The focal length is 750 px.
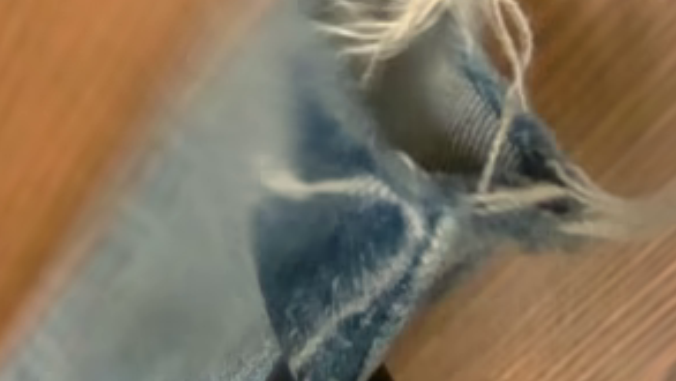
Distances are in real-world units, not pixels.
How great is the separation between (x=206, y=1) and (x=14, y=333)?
0.515 ft

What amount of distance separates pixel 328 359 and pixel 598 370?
0.162 metres

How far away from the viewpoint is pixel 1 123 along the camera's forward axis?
274mm

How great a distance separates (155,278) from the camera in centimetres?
26.8

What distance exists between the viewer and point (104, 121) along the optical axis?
0.259 m

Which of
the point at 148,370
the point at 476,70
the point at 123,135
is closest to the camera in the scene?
the point at 476,70

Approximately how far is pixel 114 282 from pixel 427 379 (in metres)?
0.117

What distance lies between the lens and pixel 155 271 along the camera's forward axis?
0.876 ft

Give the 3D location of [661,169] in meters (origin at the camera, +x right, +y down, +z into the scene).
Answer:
(0.088, -0.006, 0.206)

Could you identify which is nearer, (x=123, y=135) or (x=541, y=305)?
(x=541, y=305)

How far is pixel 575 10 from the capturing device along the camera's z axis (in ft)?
0.661

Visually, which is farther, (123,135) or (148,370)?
(148,370)

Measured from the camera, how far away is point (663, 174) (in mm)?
206

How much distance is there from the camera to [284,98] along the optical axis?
0.233 meters

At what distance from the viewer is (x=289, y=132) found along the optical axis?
0.235 metres

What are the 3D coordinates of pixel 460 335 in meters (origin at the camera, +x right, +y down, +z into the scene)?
(0.038, 0.044, 0.237)

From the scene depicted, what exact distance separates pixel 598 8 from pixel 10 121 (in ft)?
0.676

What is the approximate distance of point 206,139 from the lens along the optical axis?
247 mm

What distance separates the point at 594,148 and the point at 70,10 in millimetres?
177

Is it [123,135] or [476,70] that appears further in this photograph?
[123,135]

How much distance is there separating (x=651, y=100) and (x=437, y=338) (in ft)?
0.316

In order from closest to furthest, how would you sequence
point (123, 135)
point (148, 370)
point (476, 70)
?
point (476, 70) < point (123, 135) < point (148, 370)

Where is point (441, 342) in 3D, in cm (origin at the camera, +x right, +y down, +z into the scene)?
(3.2, 4.7, 24.0)
